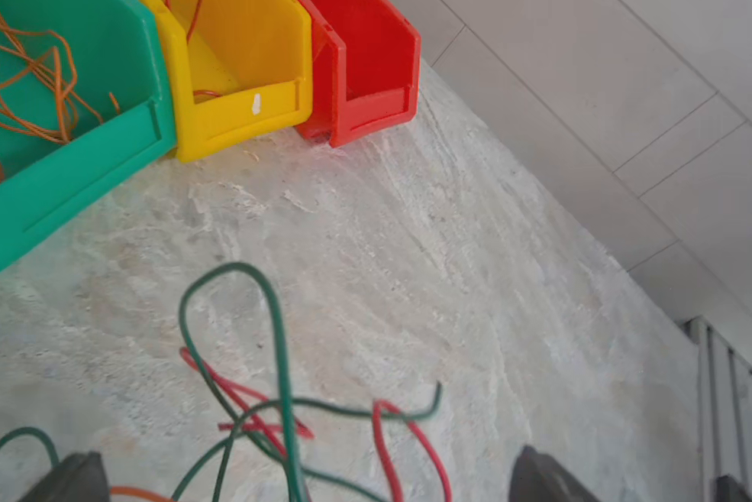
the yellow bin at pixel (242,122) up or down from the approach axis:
down
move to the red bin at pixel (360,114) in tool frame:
3.6 cm to the right / 4.2 cm down / 29.6 cm forward
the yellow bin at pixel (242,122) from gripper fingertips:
23.7 cm
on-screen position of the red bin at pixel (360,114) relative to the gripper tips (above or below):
above
